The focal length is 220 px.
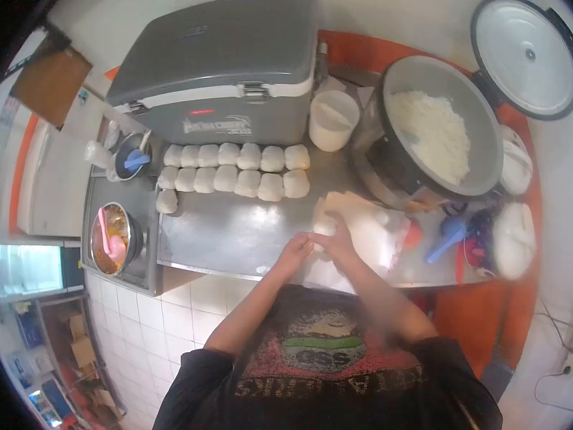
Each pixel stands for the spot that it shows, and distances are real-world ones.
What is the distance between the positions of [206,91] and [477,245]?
2.909 feet

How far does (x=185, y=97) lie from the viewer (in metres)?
0.37

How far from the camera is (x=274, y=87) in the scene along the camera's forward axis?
34.4cm

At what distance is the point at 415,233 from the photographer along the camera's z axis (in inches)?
24.32

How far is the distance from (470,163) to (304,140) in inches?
20.22

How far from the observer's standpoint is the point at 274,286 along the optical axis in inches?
18.50

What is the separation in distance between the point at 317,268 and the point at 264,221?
0.21 meters

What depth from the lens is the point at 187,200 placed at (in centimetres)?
68.6

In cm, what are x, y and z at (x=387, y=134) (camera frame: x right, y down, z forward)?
(18.9, -15.5, 36.6)

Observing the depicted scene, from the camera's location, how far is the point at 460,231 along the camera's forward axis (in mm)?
598

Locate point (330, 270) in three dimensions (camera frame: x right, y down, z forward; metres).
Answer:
(0.130, 0.166, 0.628)

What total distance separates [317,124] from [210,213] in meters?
0.42

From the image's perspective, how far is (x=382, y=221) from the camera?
0.63 meters

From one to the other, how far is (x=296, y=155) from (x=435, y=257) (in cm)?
58.6

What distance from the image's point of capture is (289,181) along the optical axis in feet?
2.12

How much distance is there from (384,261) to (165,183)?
2.547 feet

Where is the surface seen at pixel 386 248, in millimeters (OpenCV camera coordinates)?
(303, 102, 614)

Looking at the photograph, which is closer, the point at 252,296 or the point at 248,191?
the point at 252,296

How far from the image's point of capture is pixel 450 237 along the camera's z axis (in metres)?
0.61
